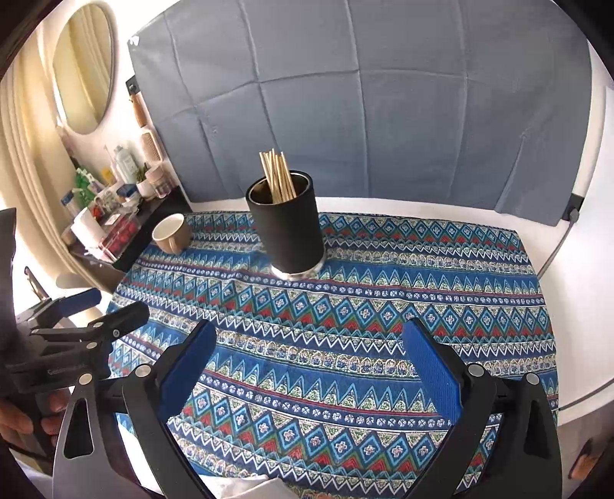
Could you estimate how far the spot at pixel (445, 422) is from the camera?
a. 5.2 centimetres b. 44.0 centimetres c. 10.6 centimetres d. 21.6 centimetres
d
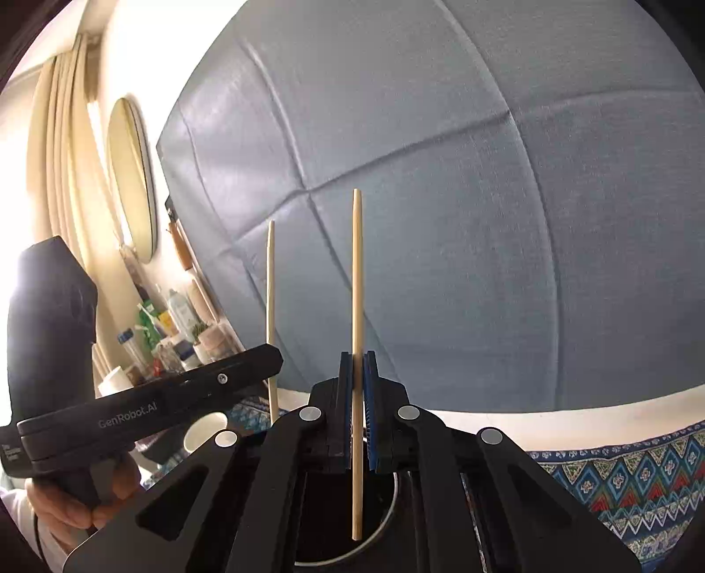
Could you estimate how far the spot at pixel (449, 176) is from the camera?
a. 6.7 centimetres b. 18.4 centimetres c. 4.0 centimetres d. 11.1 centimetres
b
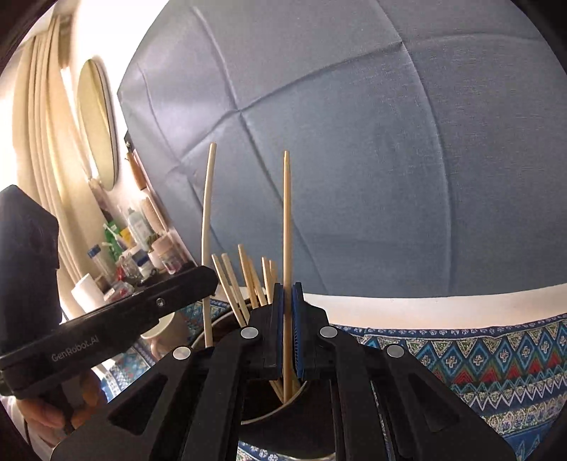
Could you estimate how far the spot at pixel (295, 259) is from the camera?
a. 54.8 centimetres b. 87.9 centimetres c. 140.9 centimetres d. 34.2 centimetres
d
